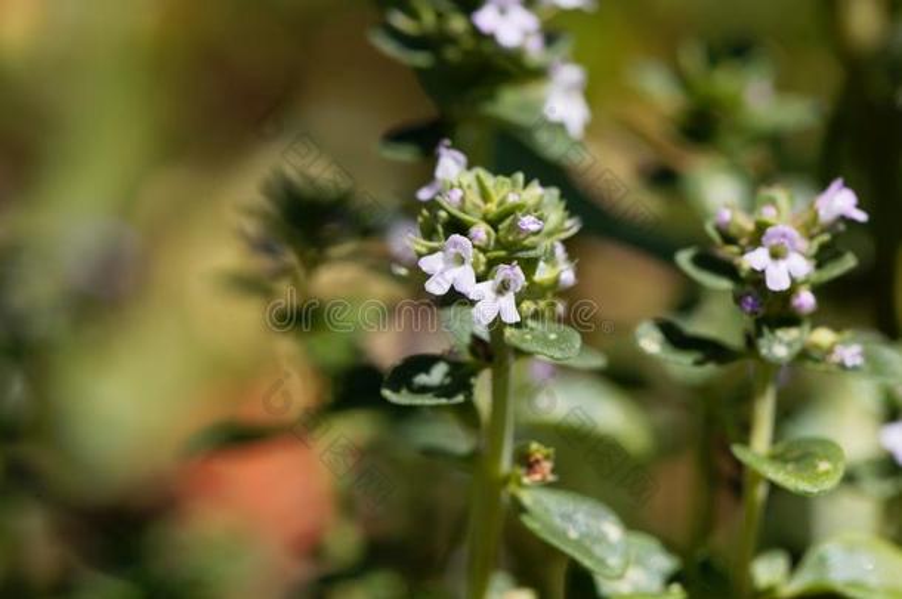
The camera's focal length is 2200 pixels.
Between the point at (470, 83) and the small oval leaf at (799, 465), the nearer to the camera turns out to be the small oval leaf at (799, 465).
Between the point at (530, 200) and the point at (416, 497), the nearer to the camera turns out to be the point at (530, 200).
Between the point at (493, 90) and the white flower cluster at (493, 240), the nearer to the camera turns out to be the white flower cluster at (493, 240).
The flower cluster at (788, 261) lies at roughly 18.2 cm from the camera.
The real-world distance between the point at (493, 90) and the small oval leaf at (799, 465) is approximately 5.1 cm.
